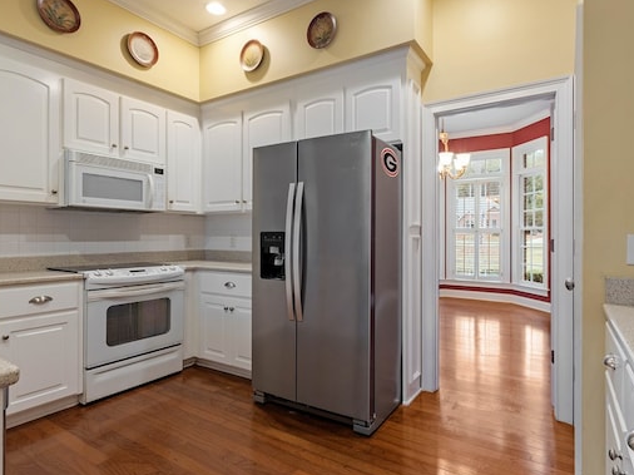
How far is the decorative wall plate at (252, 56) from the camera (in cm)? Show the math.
Opposite edges: (252, 39), (252, 72)
Real span ~ 28.3 cm
Span in pixels = 72 - 39 = 33 px
Focal length ~ 400 px
Distance = focal length * real span / span in pixels = 400 * 28.3 / 33 = 343.0 cm
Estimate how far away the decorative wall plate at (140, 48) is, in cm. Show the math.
Opposite edges: (142, 32), (142, 67)
Real span ~ 29.8 cm
Span in pixels = 67 - 32 = 35 px
Distance = focal length * real span / span in pixels = 400 * 29.8 / 35 = 340.6 cm
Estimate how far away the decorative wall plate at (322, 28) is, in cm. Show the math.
Opposite edges: (322, 11), (322, 49)
Real span ~ 28.6 cm
Span in pixels = 49 - 11 = 38 px
Distance = focal length * real span / span in pixels = 400 * 28.6 / 38 = 301.1 cm
